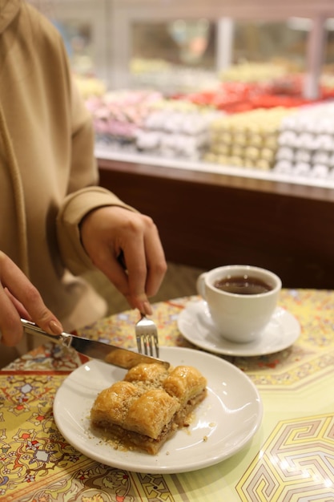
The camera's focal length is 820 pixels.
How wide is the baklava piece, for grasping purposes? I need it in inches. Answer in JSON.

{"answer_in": 3.0}

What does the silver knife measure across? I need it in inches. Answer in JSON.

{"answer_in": 0.7}

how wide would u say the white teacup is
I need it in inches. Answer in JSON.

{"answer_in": 3.5}

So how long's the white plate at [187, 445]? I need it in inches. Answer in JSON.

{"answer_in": 7.7}

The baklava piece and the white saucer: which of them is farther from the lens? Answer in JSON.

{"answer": "white saucer"}

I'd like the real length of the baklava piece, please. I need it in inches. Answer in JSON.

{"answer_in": 4.5}

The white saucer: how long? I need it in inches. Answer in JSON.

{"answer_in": 5.4}

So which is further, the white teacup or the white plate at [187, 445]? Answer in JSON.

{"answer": "white teacup"}

